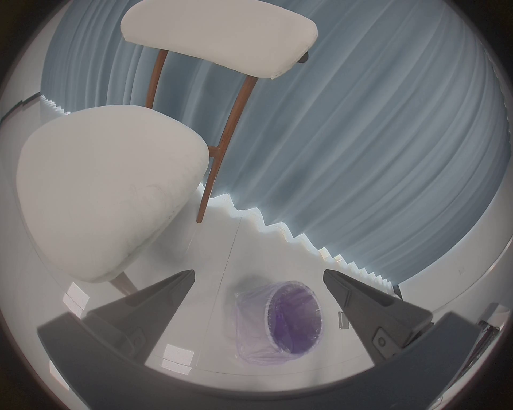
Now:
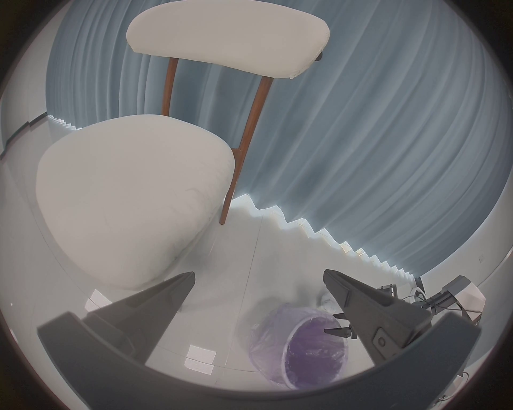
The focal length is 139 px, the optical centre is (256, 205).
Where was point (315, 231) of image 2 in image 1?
[294, 235]
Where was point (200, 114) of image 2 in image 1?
[185, 109]
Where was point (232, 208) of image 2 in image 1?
[211, 207]
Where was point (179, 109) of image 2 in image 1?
[164, 102]
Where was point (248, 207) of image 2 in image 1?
[228, 207]
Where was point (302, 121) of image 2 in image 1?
[287, 124]
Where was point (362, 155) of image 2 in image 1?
[345, 163]
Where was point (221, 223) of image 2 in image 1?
[198, 221]
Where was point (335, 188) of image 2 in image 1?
[316, 194]
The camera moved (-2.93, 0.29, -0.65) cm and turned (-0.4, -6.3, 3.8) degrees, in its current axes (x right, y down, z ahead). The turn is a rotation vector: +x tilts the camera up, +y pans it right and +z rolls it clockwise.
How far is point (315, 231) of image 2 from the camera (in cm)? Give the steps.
Same point in image 1: (294, 235)
Lens distortion: small
Without the rotation = (294, 235) rotated by (0.4, 6.3, -3.8) degrees = (313, 232)
Disparity in x = 313 - 315 = -2 px, too small to triangulate
Depth by eye: about 84.9 cm
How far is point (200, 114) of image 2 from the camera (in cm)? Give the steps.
Same point in image 1: (185, 109)
Lens distortion: too large to triangulate
Depth by eye: about 52.2 cm
